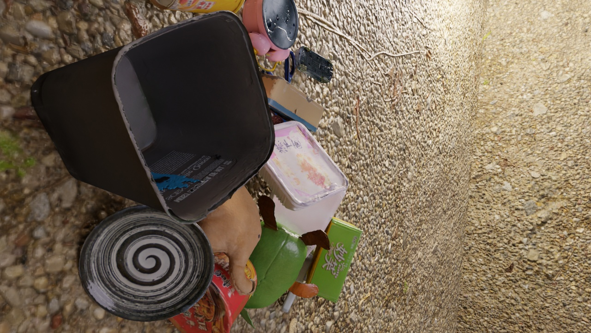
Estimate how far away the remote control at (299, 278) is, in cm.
94.8
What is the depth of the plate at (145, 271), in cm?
59.4
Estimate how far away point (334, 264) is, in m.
0.914
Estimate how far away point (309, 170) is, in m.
0.737
